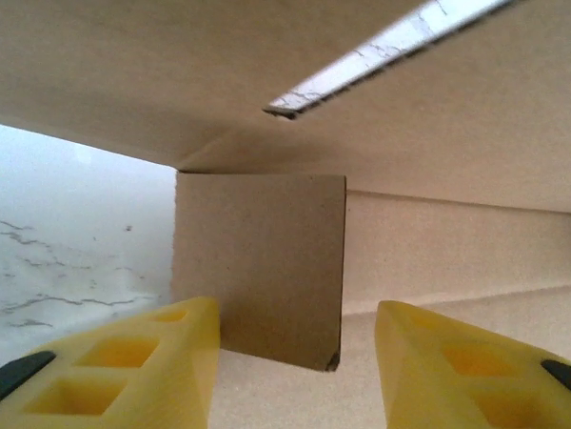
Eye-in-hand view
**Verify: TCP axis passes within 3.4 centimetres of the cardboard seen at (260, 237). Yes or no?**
yes

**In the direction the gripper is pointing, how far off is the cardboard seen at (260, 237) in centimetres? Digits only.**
0.7

